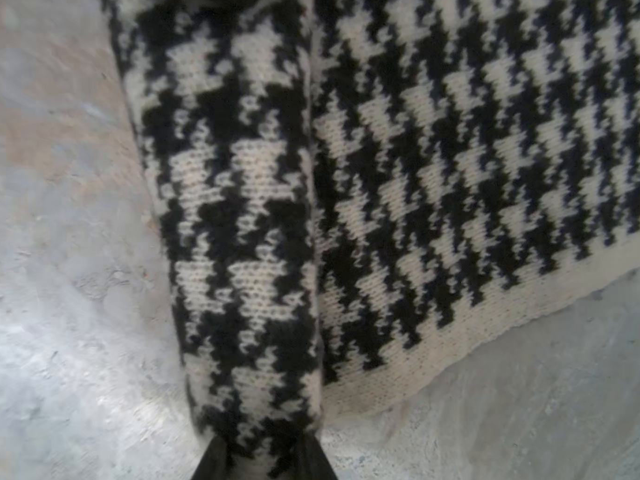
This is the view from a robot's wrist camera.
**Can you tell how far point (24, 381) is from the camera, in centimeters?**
9.6 centimeters

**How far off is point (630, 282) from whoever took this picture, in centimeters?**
21.8 centimeters

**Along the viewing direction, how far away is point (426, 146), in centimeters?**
14.9 centimeters

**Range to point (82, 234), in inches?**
4.1 inches

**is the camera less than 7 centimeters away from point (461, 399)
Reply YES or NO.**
NO

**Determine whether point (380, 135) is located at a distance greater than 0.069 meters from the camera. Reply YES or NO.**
YES

